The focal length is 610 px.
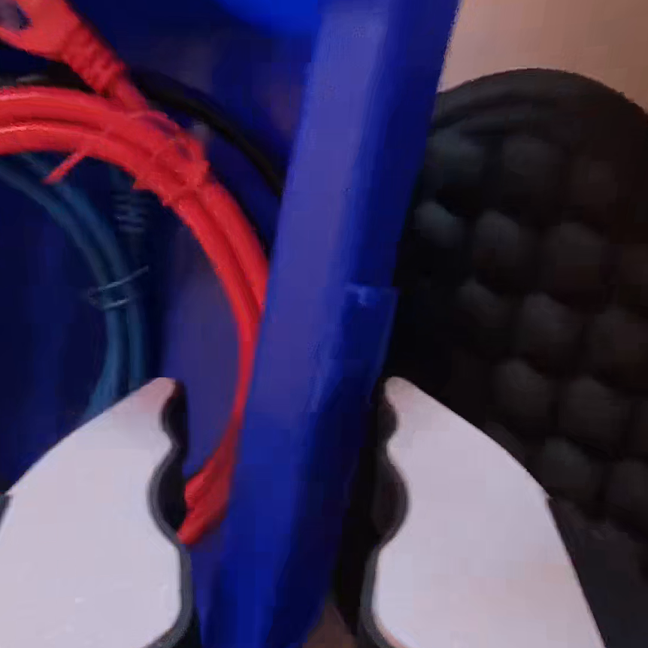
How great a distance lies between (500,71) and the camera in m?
0.156

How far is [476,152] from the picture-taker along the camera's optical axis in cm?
15.0

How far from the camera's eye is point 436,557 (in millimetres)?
79

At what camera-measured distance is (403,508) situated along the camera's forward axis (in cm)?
8.9

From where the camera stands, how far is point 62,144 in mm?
139

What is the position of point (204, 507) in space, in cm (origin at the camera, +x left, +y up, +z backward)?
(3.1, -4.8, -14.8)

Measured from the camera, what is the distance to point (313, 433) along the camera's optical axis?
106 millimetres

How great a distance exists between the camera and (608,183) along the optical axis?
0.464 feet

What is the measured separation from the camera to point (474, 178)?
0.492ft

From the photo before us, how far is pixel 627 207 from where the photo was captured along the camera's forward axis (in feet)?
0.460
